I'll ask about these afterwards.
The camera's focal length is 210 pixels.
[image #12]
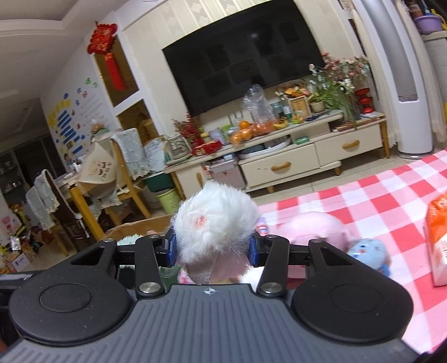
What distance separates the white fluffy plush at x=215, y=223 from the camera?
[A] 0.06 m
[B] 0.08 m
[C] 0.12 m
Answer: C
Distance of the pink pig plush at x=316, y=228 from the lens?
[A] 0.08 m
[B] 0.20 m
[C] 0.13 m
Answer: B
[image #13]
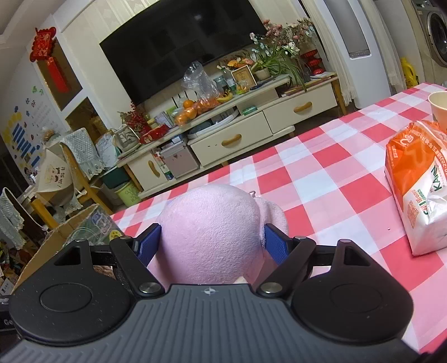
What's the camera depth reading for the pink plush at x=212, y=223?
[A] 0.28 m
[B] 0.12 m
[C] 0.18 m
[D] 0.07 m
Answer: B
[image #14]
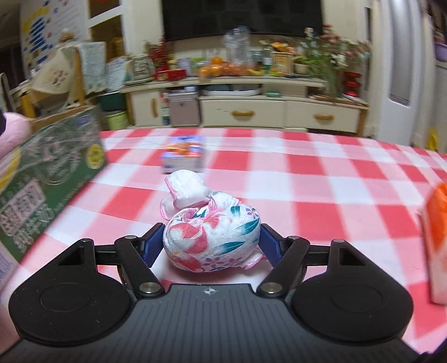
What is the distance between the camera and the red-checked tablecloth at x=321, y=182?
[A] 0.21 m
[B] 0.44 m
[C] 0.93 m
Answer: A
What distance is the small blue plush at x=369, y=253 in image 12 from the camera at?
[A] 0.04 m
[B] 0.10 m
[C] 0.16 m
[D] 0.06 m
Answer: C
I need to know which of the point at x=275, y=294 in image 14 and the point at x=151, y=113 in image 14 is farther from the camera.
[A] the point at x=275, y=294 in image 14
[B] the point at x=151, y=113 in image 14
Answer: B
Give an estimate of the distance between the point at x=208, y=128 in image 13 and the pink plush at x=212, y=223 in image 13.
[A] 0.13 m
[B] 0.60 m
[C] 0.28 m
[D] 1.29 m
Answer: D
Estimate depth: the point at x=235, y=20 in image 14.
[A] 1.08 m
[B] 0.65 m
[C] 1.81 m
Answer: A
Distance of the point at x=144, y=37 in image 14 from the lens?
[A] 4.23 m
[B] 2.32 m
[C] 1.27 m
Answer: C
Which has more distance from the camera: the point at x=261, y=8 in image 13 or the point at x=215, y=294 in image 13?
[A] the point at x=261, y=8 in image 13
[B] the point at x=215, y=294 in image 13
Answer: A
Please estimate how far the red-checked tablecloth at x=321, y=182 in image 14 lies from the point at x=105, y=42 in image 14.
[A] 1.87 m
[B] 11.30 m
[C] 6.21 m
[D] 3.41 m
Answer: A
